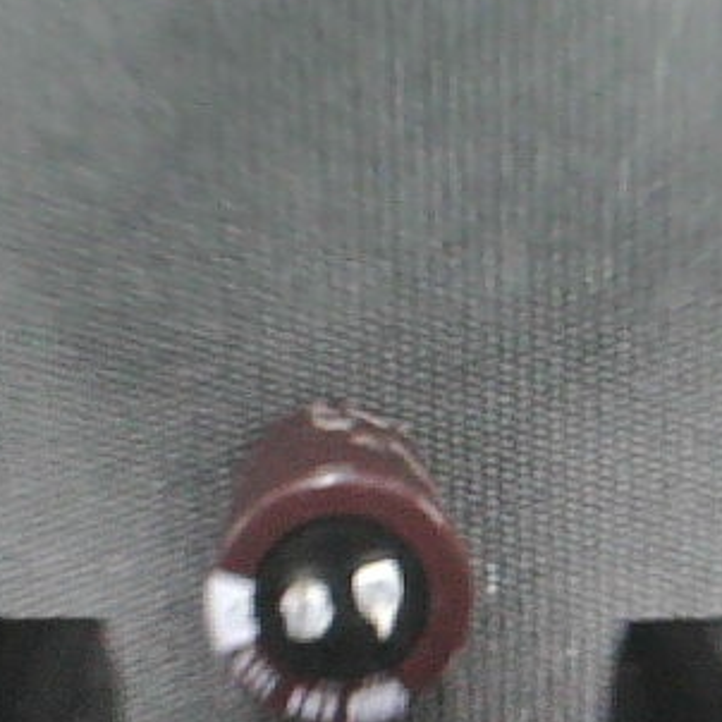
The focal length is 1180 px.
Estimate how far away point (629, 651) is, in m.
0.105
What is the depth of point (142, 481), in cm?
16.9
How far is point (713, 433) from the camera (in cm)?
17.3
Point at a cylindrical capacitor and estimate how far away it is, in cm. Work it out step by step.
Pixel: (343, 577)
Edge pixels: (225, 534), (468, 606)
Span in the image = √((468 - 225)² + (606 - 534)²) = 253 px
True span ≈ 2.6 cm
Distance = focal length × true span / span in the image = 1180 × 2.6 / 253 = 12.1 cm
